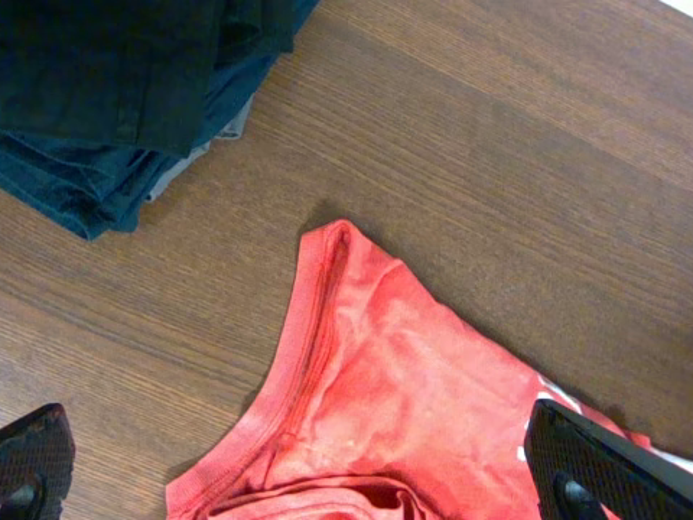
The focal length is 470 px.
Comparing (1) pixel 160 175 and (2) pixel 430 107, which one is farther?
(2) pixel 430 107

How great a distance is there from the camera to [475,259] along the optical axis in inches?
13.52

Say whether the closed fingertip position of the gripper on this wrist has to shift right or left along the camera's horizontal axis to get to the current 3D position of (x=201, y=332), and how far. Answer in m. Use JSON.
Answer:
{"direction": "left", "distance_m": 0.083}

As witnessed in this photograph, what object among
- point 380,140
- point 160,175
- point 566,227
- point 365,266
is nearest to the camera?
point 160,175

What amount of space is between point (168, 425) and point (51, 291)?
111mm

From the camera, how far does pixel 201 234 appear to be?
0.983 feet

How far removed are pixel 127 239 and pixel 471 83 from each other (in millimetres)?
272

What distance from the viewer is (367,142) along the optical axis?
0.336m

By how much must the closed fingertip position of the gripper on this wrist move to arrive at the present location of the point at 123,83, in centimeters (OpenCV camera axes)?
(-10.6, -12.6, 13.9)

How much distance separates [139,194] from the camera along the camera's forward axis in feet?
0.878

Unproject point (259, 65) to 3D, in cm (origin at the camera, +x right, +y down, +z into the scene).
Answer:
(-5.6, -12.4, 29.6)

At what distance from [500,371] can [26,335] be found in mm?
301

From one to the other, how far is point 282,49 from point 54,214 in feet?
0.553

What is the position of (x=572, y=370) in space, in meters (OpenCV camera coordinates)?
(0.161, 0.079, 0.350)

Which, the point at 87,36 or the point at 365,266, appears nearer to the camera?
the point at 87,36

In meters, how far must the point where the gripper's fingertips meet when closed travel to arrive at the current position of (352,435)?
0.219

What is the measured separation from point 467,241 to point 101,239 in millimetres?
248

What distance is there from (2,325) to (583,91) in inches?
17.55

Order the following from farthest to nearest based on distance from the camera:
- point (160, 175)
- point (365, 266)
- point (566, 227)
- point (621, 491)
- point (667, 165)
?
1. point (667, 165)
2. point (566, 227)
3. point (365, 266)
4. point (160, 175)
5. point (621, 491)

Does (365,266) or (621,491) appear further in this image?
(365,266)

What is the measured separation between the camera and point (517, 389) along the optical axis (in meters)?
0.320

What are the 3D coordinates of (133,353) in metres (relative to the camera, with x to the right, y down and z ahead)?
(-0.133, 0.058, 0.281)

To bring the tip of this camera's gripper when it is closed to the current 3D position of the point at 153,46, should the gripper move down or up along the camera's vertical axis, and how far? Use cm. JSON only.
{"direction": "up", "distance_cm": 14.6}

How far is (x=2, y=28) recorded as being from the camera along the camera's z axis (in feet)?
0.725

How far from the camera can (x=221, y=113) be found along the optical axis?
0.940ft

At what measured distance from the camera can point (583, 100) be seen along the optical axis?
0.383 meters

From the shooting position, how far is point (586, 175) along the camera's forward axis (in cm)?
37.4
